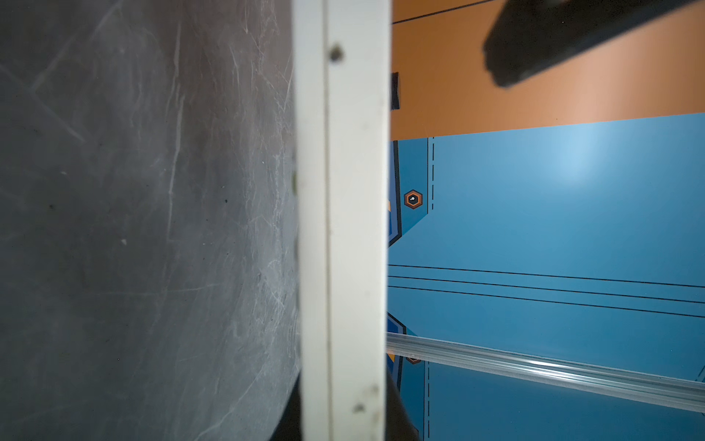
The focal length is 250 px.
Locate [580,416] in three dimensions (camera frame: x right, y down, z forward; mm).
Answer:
(559, 449, 584)

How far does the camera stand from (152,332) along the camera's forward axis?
0.14 m

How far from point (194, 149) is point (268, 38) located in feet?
0.46

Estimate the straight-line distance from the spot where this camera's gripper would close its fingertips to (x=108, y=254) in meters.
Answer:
0.12

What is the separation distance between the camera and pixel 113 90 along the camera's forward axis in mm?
120

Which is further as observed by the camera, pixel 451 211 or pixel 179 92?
pixel 451 211

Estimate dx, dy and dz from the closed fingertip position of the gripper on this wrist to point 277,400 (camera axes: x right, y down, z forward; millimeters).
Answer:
(-67, 128, 157)

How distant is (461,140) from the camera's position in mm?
518

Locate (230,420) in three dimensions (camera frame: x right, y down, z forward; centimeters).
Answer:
(-8.8, 15.1, 19.3)

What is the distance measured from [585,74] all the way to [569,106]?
48 millimetres

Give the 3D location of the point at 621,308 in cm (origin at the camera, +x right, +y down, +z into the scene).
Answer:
(63.5, 20.2, 56.6)

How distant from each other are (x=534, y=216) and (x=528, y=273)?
5.74 inches

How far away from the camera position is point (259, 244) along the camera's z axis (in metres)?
0.22

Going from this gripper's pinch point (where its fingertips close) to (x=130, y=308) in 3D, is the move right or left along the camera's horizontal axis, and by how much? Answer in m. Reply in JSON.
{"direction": "left", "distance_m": 0.109}

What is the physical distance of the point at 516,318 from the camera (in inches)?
25.79

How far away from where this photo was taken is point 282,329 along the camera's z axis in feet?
0.85

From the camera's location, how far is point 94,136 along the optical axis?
0.371ft

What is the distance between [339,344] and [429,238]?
624 millimetres

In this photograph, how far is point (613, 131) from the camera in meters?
0.44

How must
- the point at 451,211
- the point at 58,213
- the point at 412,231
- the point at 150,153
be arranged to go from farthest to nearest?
the point at 412,231, the point at 451,211, the point at 150,153, the point at 58,213

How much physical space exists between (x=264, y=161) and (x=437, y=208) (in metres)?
0.47

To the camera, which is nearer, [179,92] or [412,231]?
[179,92]

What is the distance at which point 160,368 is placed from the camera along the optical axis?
0.14 meters

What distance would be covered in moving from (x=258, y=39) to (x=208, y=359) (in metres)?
0.25

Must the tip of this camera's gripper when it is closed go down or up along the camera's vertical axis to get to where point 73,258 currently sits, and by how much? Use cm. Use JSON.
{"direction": "up", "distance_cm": 3.2}

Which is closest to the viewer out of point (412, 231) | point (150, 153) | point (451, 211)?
point (150, 153)
